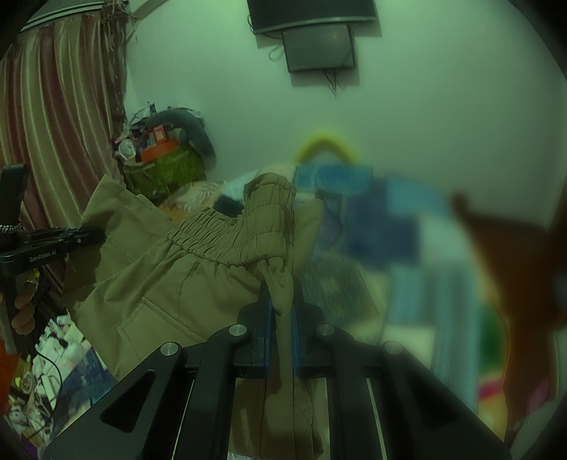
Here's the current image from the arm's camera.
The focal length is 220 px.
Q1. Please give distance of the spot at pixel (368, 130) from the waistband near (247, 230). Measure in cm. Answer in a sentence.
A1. My estimate is 131.8 cm.

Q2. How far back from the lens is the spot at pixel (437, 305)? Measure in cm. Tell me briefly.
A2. Looks like 29.4 cm.

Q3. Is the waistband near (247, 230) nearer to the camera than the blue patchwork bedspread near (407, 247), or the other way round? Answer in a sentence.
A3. The nearer one is the waistband.

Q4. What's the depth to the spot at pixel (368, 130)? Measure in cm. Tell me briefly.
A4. 114.4 cm, roughly.

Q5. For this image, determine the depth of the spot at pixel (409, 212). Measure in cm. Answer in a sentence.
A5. The camera is 46.7 cm from the spot at pixel (409, 212).

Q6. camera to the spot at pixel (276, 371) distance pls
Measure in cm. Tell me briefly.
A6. Estimated at 9.3 cm.

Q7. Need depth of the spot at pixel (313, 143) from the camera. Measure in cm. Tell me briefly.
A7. Maybe 131.5 cm.

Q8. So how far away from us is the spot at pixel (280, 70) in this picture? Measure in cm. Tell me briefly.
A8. Approximately 107.5 cm.

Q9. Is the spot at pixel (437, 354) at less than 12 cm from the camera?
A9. No.

